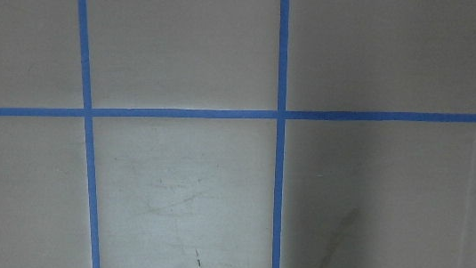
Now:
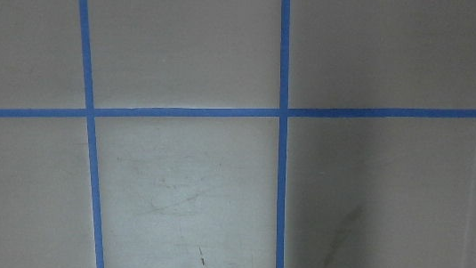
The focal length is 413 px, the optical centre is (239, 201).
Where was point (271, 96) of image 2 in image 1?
[269, 98]
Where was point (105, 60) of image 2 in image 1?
[103, 59]
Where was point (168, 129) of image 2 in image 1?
[166, 130]
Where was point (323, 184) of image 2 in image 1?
[320, 187]
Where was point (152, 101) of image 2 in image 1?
[150, 102]
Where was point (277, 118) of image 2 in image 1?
[274, 120]
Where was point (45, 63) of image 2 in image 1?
[43, 62]
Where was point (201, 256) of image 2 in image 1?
[197, 258]
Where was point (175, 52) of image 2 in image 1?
[174, 52]
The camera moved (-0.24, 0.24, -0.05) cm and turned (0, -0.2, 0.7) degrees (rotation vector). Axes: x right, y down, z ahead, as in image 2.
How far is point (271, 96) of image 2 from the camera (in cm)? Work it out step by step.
Same point in image 1: (269, 98)
Lens distortion: small
Corrected for the turn = (269, 98) rotated by (0, 0.2, -0.7) degrees = (269, 98)
Parallax in x = 269 - 271 = -2 px, too small to triangulate
Depth by eye ≈ 50.0 cm
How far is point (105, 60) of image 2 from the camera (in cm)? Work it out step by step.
Same point in image 1: (103, 59)
Lens distortion: small
Corrected for the turn = (103, 59) rotated by (0, 0.2, -0.7) degrees = (103, 61)
Parallax in x = 103 - 105 = -2 px, too small to triangulate
Depth by eye ≈ 49.9 cm
